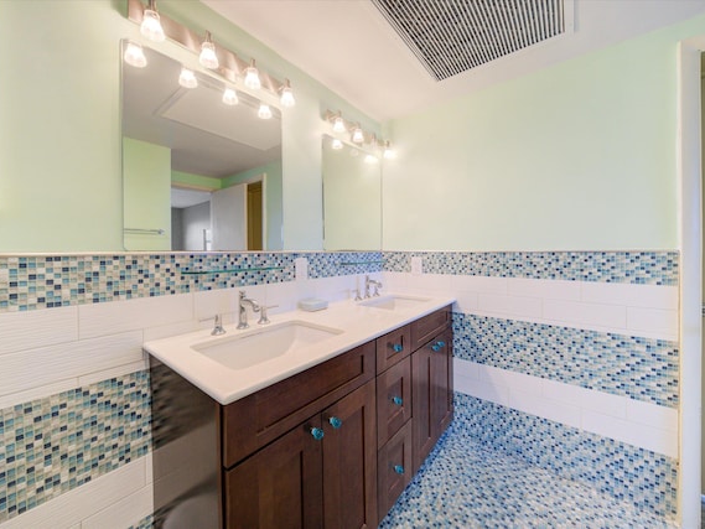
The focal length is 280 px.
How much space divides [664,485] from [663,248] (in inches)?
44.8

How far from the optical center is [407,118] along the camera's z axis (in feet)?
7.23

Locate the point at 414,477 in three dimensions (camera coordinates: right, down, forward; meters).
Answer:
(0.34, 1.18, 1.58)

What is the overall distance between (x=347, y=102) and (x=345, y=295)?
1.34m

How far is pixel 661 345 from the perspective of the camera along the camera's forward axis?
1.38 m

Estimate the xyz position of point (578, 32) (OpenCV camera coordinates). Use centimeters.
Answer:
(110, -113, 140)

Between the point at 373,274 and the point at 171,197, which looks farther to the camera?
the point at 373,274

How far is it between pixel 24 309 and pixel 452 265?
204 centimetres

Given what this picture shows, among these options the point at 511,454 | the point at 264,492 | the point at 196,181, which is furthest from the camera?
the point at 511,454

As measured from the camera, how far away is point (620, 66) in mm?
1467

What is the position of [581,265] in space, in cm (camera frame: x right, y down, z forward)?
(125, 1, 156)

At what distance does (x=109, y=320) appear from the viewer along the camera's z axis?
0.93 m

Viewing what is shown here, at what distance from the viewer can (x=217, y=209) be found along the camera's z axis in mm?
1260

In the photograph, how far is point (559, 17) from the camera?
1309mm

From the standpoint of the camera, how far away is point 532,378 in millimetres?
1713

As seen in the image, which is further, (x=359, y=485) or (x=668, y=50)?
(x=668, y=50)

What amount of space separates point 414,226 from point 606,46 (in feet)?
4.51

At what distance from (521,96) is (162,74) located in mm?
1901

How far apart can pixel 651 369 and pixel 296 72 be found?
2407 mm

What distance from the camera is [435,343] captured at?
1.69 m

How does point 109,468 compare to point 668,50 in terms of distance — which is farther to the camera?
point 668,50

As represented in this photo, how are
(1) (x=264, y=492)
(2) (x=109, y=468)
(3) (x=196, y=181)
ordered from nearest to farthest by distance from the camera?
1. (1) (x=264, y=492)
2. (2) (x=109, y=468)
3. (3) (x=196, y=181)

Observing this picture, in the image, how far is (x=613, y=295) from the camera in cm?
148
